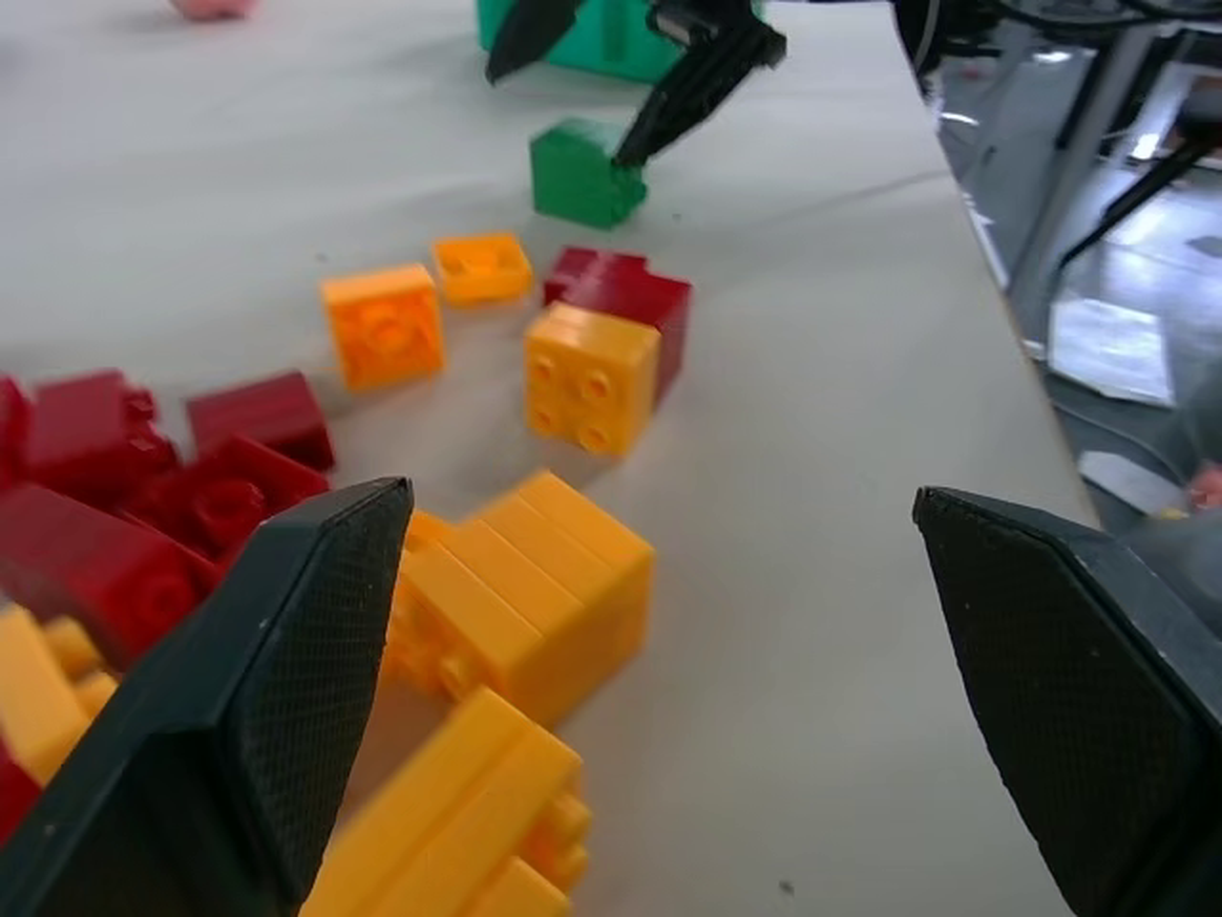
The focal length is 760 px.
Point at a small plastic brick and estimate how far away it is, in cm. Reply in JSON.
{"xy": [384, 316], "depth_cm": 22.1}
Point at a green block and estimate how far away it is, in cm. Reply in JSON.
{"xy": [579, 186], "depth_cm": 31.3}
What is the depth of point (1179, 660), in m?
0.06
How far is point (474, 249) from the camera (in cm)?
27.1
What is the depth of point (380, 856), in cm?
10.5
